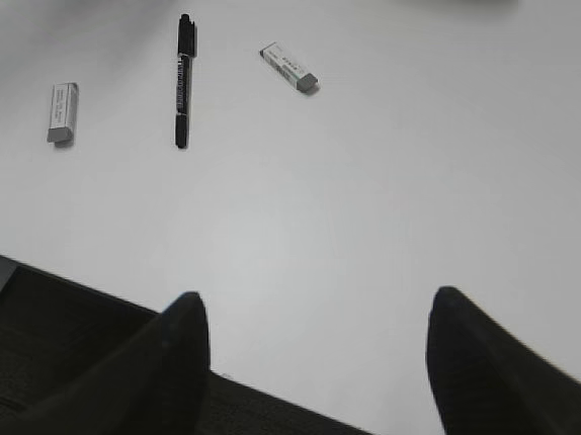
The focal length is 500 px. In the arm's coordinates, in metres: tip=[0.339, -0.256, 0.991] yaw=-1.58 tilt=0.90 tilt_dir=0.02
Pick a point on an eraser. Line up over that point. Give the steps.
Eraser: at (64, 93)
Where the gripper would land: (327, 418)
Gap right in the picture ~ -0.209 m
Gap up in the picture ~ 0.249 m
Picture right, in the arm's axes = (cos(yaw), sin(yaw)) = (cos(-1.58), sin(-1.58)) = (-0.009, -1.000)
Picture up, in the arm's axes = (-sin(yaw), cos(yaw)) = (1.000, -0.009)
Move = gap right * picture right + gap up * picture up = -0.209 * (-0.009, -1.000) + 0.249 * (1.000, -0.009) = (0.251, 0.207) m
Goal = tip + move = (0.339, -0.256) + (0.251, 0.207) = (0.590, -0.049) m
Distance to move = sqrt(0.251**2 + 0.207**2) = 0.325 m
Lined up before the move (within 0.02 m)? 0.325 >= 0.02, so no
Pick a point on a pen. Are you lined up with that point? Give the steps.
Pen: at (187, 27)
Where the gripper would land: (327, 418)
Gap right in the picture ~ -0.117 m
Gap up in the picture ~ 0.323 m
Picture right, in the arm's axes = (cos(yaw), sin(yaw)) = (cos(-1.58), sin(-1.58)) = (-0.009, -1.000)
Picture up, in the arm's axes = (-sin(yaw), cos(yaw)) = (1.000, -0.009)
Move = gap right * picture right + gap up * picture up = -0.117 * (-0.009, -1.000) + 0.323 * (1.000, -0.009) = (0.324, 0.114) m
Goal = tip + move = (0.339, -0.256) + (0.324, 0.114) = (0.663, -0.142) m
Distance to move = sqrt(0.324**2 + 0.114**2) = 0.343 m
Lined up (within 0.02 m)? 0.343 >= 0.02, so no
